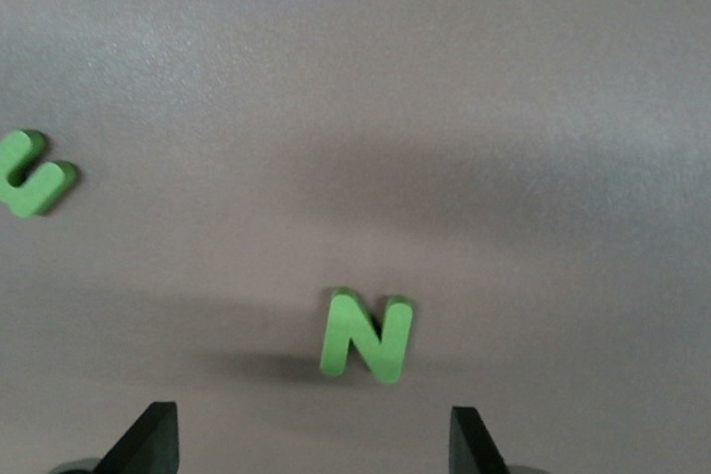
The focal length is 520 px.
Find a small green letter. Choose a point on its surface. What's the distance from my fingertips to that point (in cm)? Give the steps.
Where the fingertips would meet: pixel (314, 435), depth ≈ 16.4 cm
Small green letter: pixel (349, 324), depth ≈ 18.2 cm
Forward = object depth − fingertip depth = 18.2 − 16.4 = 1.8 cm
Right of the fingertips ≈ 1.1 cm
Down from the fingertips ≈ -3.3 cm
Total distance = √(forward² + right² + down²) = √(1.8² + 1.1² + (-3.3)²) = 3.9 cm
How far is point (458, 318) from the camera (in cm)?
19.2
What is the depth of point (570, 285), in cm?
19.0
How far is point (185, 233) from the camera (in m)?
0.184
